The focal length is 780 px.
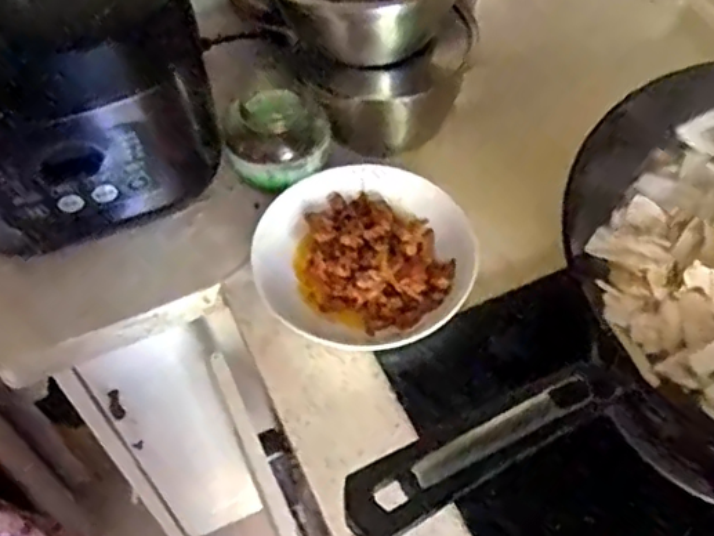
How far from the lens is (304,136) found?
0.761 meters

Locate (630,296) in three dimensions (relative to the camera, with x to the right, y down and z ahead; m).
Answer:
(0.200, 0.021, 0.572)

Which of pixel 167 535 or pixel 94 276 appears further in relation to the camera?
pixel 167 535

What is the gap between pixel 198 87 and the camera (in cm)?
65.6

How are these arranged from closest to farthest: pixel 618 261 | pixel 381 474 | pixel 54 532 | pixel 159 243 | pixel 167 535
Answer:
pixel 381 474 → pixel 618 261 → pixel 159 243 → pixel 54 532 → pixel 167 535

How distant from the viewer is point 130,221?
70.9cm

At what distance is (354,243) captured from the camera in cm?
69.7

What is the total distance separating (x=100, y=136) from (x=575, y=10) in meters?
0.496

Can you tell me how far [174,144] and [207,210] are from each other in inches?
4.10

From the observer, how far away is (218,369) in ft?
2.352

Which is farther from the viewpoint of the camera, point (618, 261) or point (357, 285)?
point (357, 285)

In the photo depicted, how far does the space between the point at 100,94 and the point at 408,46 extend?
0.269 metres

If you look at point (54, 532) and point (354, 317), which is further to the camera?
point (54, 532)

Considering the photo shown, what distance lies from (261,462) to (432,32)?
0.404m

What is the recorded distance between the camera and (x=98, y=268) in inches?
28.45

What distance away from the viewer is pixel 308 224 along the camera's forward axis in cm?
71.4

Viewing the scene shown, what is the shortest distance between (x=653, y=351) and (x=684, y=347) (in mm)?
22

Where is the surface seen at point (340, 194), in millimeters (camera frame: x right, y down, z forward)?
(-16, -70, 744)

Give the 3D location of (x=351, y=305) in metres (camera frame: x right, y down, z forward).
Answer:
(-0.005, 0.032, 0.669)

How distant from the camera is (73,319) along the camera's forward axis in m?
0.707

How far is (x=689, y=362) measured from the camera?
56.0 cm

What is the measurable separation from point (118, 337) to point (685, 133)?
0.517 m

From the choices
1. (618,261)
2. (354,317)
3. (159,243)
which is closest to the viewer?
(618,261)
